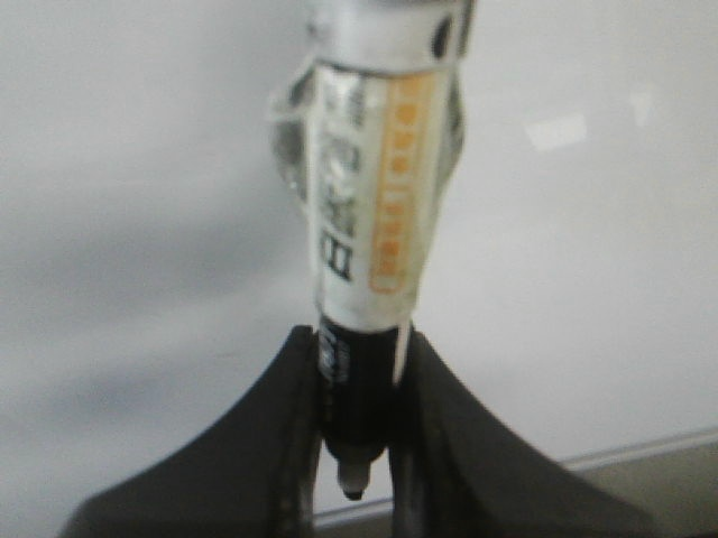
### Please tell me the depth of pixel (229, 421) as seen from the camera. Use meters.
0.079 m

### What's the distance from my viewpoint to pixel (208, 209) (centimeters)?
15.3 cm

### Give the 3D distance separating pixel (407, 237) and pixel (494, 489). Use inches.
1.2 in

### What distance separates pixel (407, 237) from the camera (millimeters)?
72 mm

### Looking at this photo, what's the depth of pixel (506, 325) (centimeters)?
20.2 cm

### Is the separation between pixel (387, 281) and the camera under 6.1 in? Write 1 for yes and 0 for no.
1

